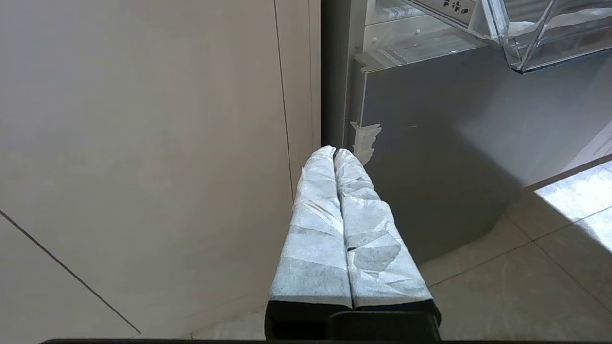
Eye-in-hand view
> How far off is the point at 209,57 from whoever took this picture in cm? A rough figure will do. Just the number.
42
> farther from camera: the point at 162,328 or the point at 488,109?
point at 162,328
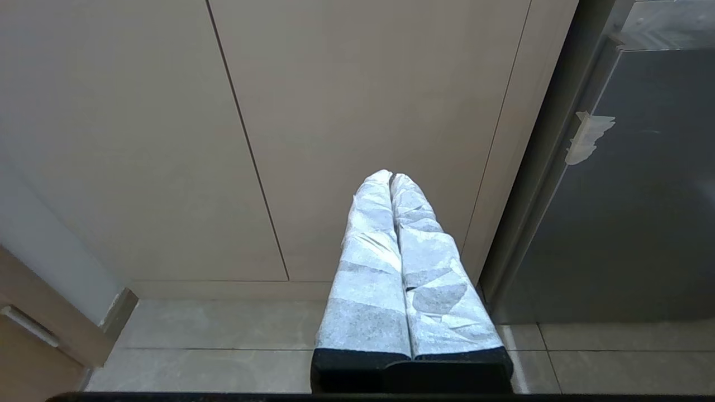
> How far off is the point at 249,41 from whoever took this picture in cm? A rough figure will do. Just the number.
53
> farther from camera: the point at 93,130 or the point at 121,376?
point at 121,376
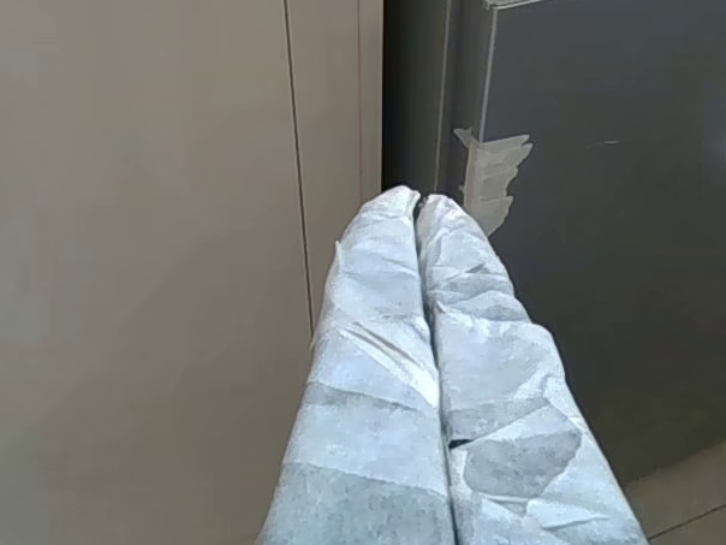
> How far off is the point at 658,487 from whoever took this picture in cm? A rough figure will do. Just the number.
112
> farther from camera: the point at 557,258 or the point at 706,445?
point at 706,445
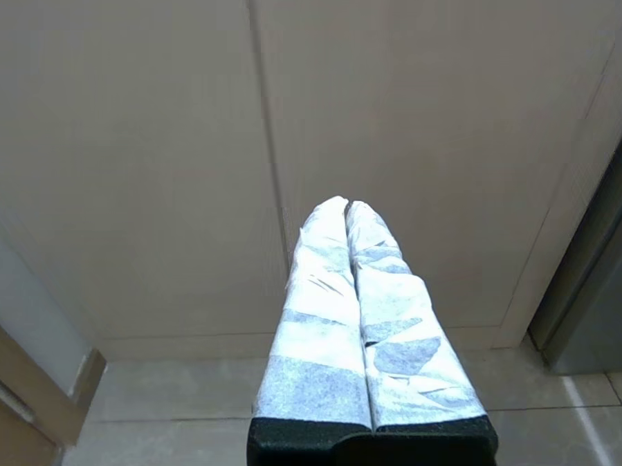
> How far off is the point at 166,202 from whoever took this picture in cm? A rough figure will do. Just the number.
72
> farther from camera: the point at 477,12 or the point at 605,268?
point at 605,268
